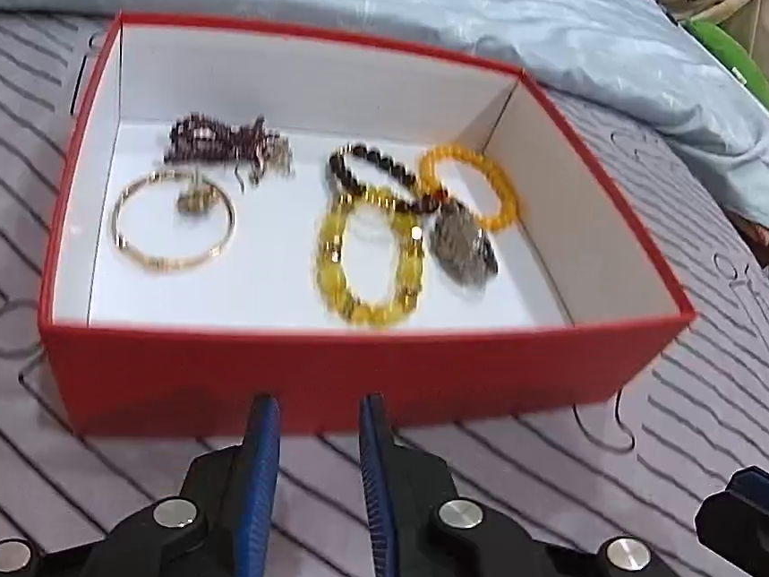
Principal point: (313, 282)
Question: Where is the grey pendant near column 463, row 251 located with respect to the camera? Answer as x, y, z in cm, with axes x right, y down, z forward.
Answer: (6.8, -0.6, 25.1)

